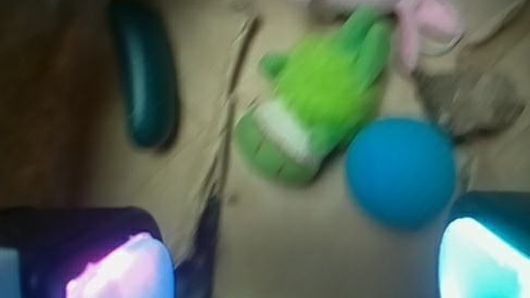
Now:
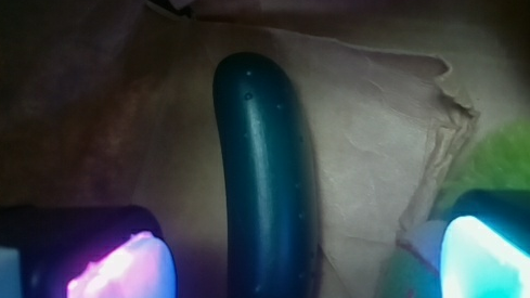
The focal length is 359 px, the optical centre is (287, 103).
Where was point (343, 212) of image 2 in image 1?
[193, 73]
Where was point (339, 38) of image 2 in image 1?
out of view
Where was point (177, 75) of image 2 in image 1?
[93, 16]
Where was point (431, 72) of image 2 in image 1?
out of view
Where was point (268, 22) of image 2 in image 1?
out of view
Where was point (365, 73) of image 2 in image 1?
out of view
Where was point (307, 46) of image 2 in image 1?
out of view
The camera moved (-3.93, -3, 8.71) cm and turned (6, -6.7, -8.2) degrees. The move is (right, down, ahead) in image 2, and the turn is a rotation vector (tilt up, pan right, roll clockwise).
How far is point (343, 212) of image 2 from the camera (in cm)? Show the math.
Match in image 1: (193, 73)
Lens distortion: small
With the camera's turn undone = (193, 73) rotated by (-6, 6.7, 8.2) degrees = (239, 101)
Parallax in y = 101 − 212 = -111 px
Pixels from centre = 101 − 103 = -2 px
Depth = (focal length × move down − pixels from centre × move ahead) ÷ parallax = (359 × (-3) − (-2) × 8.71) ÷ (-111) = (-1077 − (-17.42)) ÷ (-111) = -1059.58 ÷ (-111) = 9.5 cm
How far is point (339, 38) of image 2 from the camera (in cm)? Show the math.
Match in image 1: out of view, so can't triangulate
Depth ≈ 10.5 cm
